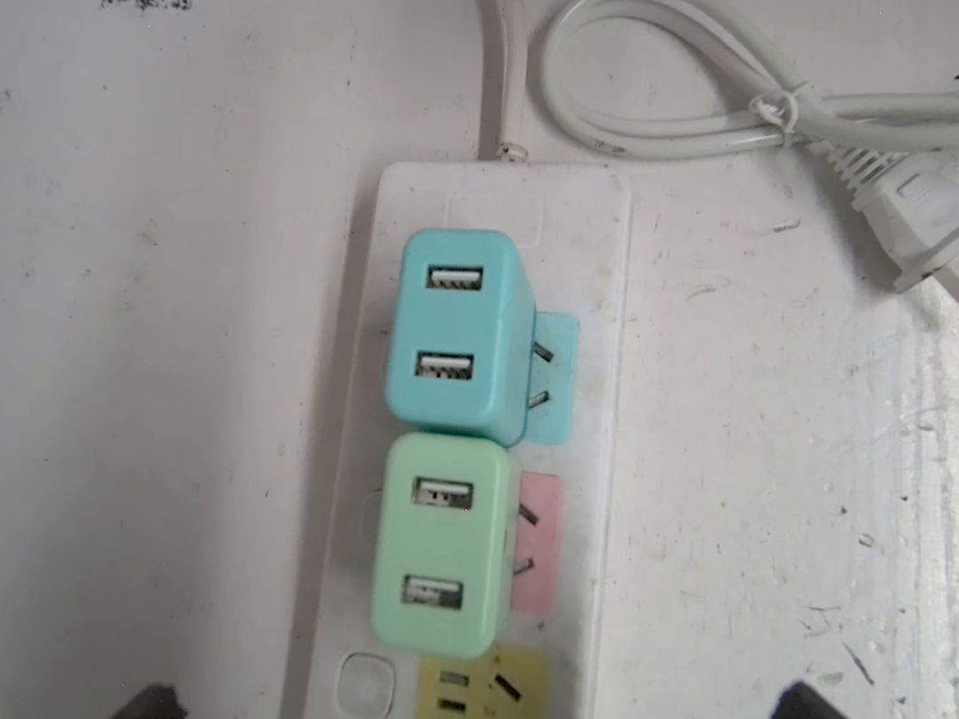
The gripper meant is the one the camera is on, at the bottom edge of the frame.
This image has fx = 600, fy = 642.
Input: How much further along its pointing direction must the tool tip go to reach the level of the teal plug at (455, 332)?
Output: 5.5 cm
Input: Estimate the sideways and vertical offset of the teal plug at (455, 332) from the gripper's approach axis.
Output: left by 0.2 cm and up by 3.7 cm
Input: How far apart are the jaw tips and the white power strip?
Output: 7.4 cm
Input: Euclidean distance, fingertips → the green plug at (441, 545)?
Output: 3.2 cm
